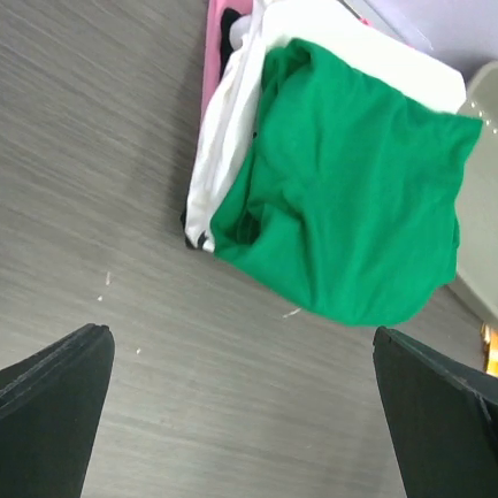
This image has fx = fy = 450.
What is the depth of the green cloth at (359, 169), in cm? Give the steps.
True span: about 19.0 cm
Edges: (312, 311), (387, 85)
Span in pixels = sqrt((387 - 312)^2 + (311 - 85)^2) = 238 px
Distance from the camera = focal length * true span / span in pixels = 450 * 19.0 / 238 = 35.9 cm
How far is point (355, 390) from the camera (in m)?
0.511
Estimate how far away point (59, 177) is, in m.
0.348
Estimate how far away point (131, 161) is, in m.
0.375
